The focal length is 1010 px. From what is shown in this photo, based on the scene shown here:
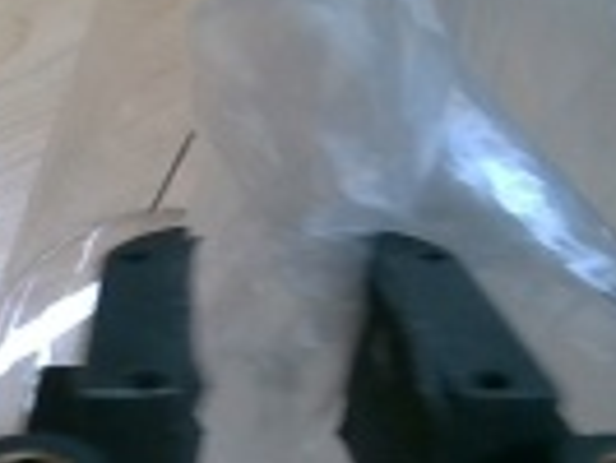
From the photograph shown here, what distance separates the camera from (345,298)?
0.11 meters

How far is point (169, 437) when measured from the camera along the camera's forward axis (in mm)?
77

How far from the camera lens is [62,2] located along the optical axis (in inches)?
12.88

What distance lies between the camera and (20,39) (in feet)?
1.01

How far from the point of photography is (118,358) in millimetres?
83

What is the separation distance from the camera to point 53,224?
27.2 centimetres

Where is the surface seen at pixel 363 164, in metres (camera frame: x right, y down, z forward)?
(0.006, -0.008, 0.124)

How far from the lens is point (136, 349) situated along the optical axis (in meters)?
0.08

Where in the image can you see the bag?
(442,53)

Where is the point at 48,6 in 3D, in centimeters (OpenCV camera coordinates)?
(-8.5, -7.3, 32.3)

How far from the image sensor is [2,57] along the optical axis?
29.9 centimetres
